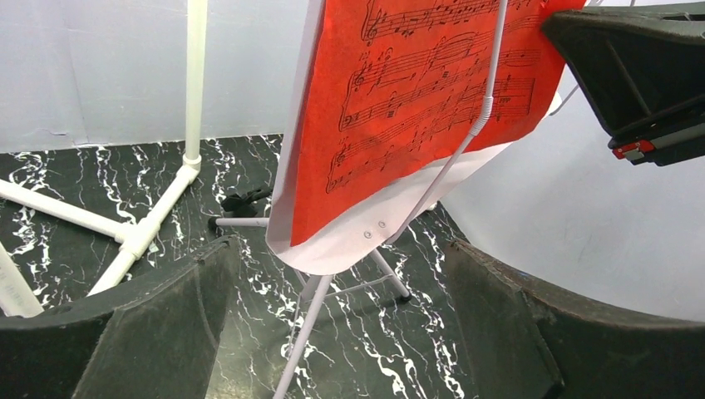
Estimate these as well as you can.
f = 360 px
The arm's lateral step to align the jaws with the tripod legs at (304, 332) is 4.9 cm to the left.
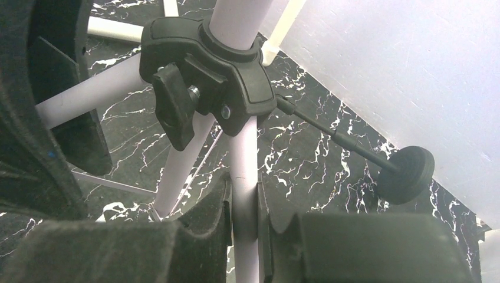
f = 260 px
The arm's lateral step to align the jaws with the black hub at (218, 89) is 0.5 cm to the left.
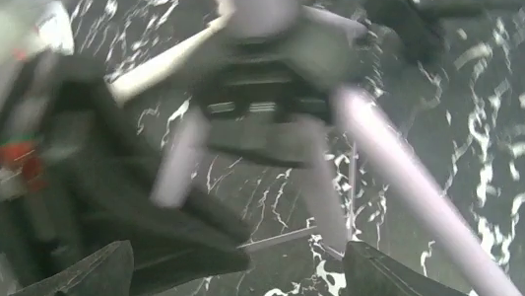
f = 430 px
The arm's lateral step to align the jaws with the black hub at (267, 81) is 1.6 cm to the right.
